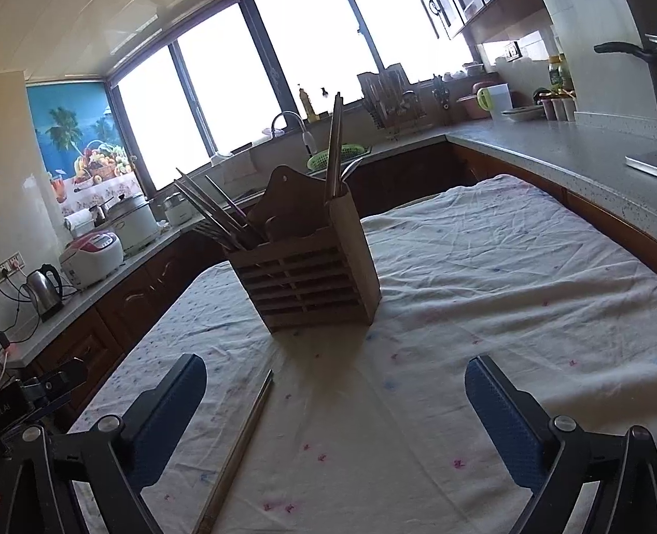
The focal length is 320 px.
Question: Okay, point <452, 150> versus point <448, 283>: which one's closer to the camera? Tell me briefly.
Answer: Going with point <448, 283>.

Question: So how far away from us is point <153, 209> in this picture? Tell me briefly.
Answer: Estimated at 221.9 centimetres.

Question: the depth at point <347, 357>? Tell me briefly.
Answer: Estimated at 30.5 centimetres.

Question: Let me know the depth of point <256, 250>. Tell me briefly.
Answer: The depth is 34.6 centimetres.

Question: Tell me the distance from the viewpoint to point <244, 228>. Tell me briefly.
Answer: Maybe 38.7 centimetres.

Question: point <355, 317> further than 50 centimetres from cam
Answer: no

